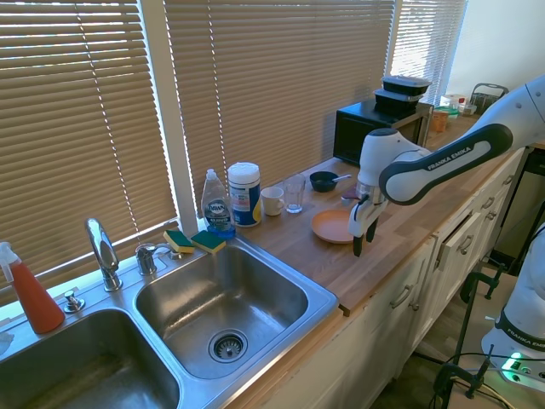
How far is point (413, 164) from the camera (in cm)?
70.7
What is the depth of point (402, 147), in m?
0.798
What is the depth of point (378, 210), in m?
0.942
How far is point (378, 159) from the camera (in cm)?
81.2
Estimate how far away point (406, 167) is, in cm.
71.3
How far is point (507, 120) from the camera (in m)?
0.626
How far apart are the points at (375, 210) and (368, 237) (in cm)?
12.5
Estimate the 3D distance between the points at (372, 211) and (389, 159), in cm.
15.5
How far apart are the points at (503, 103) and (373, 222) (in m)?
0.445
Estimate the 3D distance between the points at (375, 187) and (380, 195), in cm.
2.6
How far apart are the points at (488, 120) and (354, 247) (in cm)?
45.0
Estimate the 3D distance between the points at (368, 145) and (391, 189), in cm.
14.0
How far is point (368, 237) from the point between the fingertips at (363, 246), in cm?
4.1
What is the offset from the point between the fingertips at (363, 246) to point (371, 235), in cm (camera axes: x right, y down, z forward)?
2.9, -3.1, 1.5
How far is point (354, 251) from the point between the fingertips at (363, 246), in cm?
5.0
